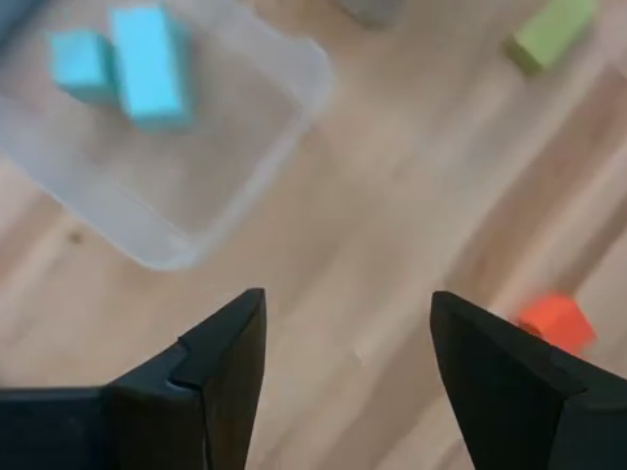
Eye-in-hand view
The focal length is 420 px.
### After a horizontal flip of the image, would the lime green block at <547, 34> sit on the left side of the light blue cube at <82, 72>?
yes

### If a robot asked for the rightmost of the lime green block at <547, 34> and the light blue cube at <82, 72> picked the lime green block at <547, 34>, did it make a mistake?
no

